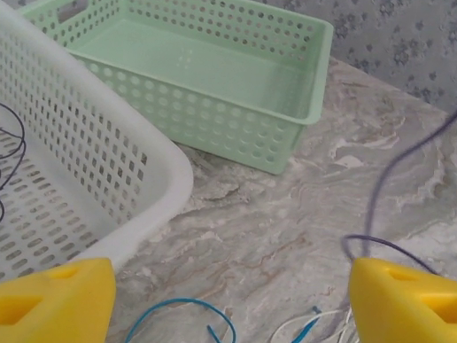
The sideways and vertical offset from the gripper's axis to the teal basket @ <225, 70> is 8 mm left and 46 mm down.
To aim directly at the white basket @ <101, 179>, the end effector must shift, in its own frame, down.
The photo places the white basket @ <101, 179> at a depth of 275 mm.
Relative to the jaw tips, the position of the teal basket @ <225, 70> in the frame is higher.
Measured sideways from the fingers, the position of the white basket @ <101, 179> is 103 mm left.
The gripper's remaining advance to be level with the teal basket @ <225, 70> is 432 mm.
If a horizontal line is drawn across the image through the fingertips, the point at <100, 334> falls below it.
